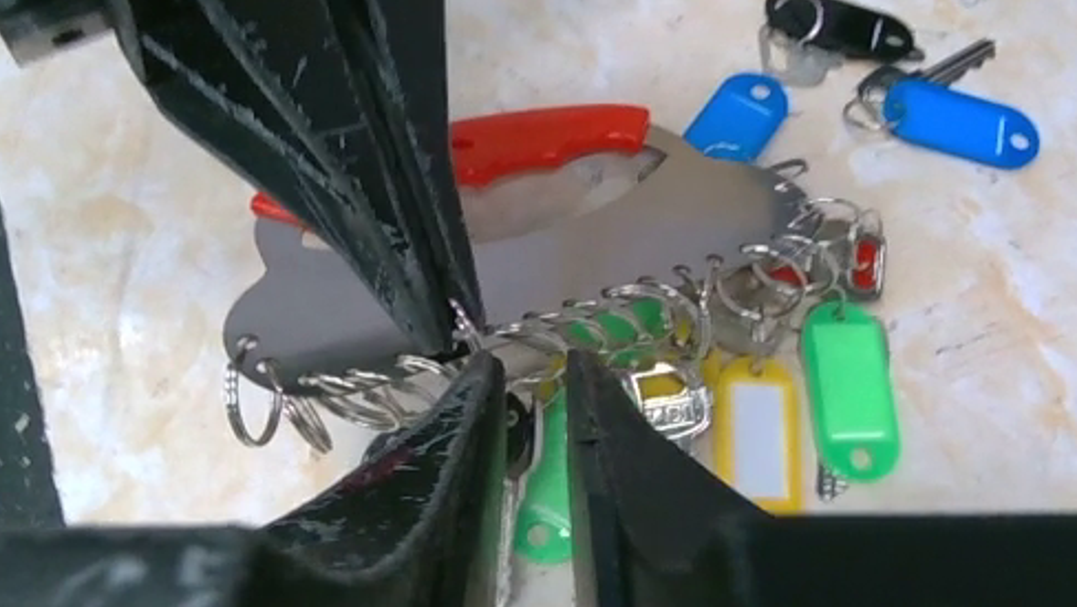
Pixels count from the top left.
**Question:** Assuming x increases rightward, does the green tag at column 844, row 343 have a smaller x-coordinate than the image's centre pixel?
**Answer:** no

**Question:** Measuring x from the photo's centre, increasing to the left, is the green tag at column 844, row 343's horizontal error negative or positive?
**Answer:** negative

